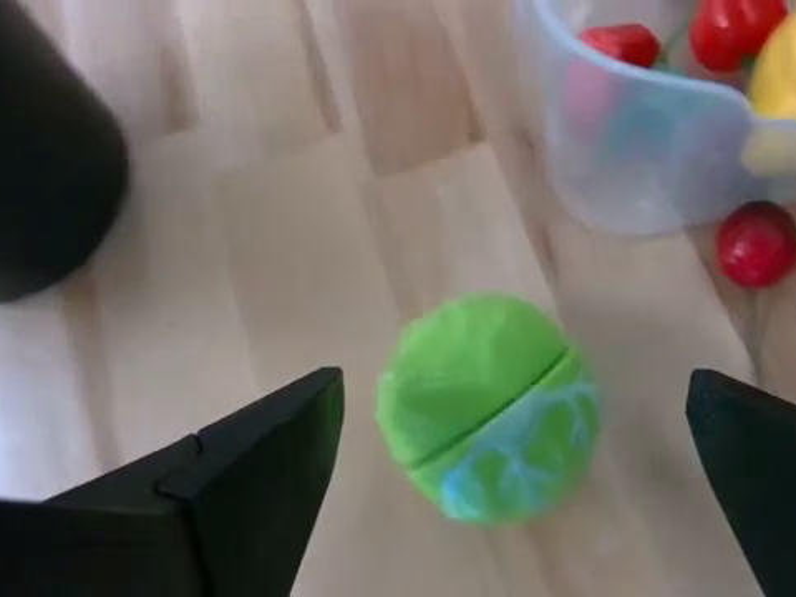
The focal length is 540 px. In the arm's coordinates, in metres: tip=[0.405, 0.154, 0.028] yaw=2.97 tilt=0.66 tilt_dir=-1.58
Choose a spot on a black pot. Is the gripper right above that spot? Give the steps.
Black pot: at (35, 146)
Spot straight below the gripper: (530, 397)
Offset right in the picture: about -0.125 m
Offset up in the picture: about 0.066 m
Picture right, in the arm's axes = (cos(yaw), sin(yaw)) = (cos(2.97), sin(2.97)) = (-0.985, 0.171)
Picture up, in the arm's axes = (-sin(yaw), cos(yaw)) = (-0.171, -0.985)
Move = offset right * picture right + offset up * picture up = -0.125 * (-0.985, 0.171) + 0.066 * (-0.171, -0.985) = (0.112, -0.086) m
Goal = tip + move = (0.405, 0.154) + (0.112, -0.086) = (0.517, 0.068) m
Length of the move = sqrt(0.112^2 + (-0.086)^2) = 0.141 m
Lined up (within 0.02 m)? 0.141 >= 0.02, so no
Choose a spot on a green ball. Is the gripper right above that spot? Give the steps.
Green ball: at (488, 398)
Spot straight below the gripper: (530, 397)
Offset right in the picture: about -0.009 m
Offset up in the picture: about -0.001 m
Picture right, in the arm's axes = (cos(yaw), sin(yaw)) = (cos(2.97), sin(2.97)) = (-0.985, 0.171)
Picture up, in the arm's axes = (-sin(yaw), cos(yaw)) = (-0.171, -0.985)
Move = offset right * picture right + offset up * picture up = -0.009 * (-0.985, 0.171) + (-0.001) * (-0.171, -0.985) = (0.009, -0.001) m
Goal = tip + move = (0.405, 0.154) + (0.009, -0.001) = (0.414, 0.153) m
Length of the move = sqrt(0.009^2 + (-0.001)^2) = 0.009 m
Lined up (within 0.02 m)? 0.009 < 0.02, so yes
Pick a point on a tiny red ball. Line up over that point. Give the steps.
Tiny red ball: at (758, 239)
Spot straight below the gripper: (530, 397)
Offset right in the picture: about 0.056 m
Offset up in the picture: about 0.039 m
Picture right, in the arm's axes = (cos(yaw), sin(yaw)) = (cos(2.97), sin(2.97)) = (-0.985, 0.171)
Picture up, in the arm's axes = (-sin(yaw), cos(yaw)) = (-0.171, -0.985)
Move = offset right * picture right + offset up * picture up = 0.056 * (-0.985, 0.171) + 0.039 * (-0.171, -0.985) = (-0.062, -0.029) m
Goal = tip + move = (0.405, 0.154) + (-0.062, -0.029) = (0.343, 0.125) m
Length of the move = sqrt((-0.062)^2 + (-0.029)^2) = 0.068 m
Lined up to begin with (within 0.02 m)? 0.068 >= 0.02, so no
